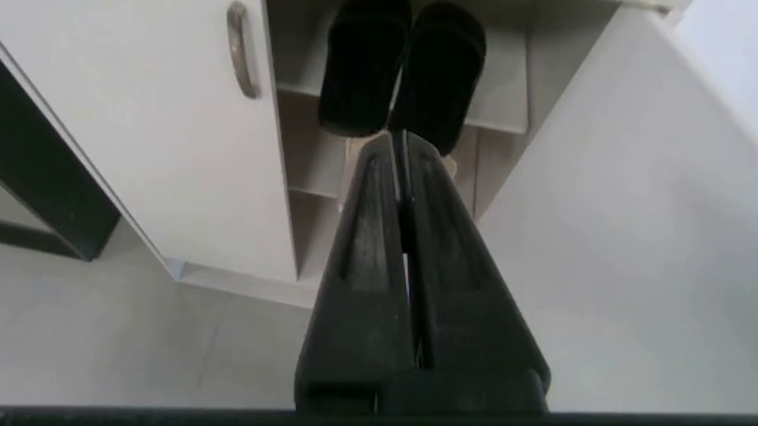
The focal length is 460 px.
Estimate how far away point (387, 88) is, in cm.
50.9
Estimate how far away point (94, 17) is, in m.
0.425
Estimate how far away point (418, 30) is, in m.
0.526
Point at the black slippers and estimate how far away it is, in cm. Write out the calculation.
Pixel: (401, 55)
Opposite edges: (329, 54), (475, 82)
Apparent size = sqrt((475 - 329)^2 + (82 - 54)^2) = 149 px
Real size: about 16.6 cm
Depth = focal length * real size / apparent size = 460 * 16.6 / 149 = 51.2 cm
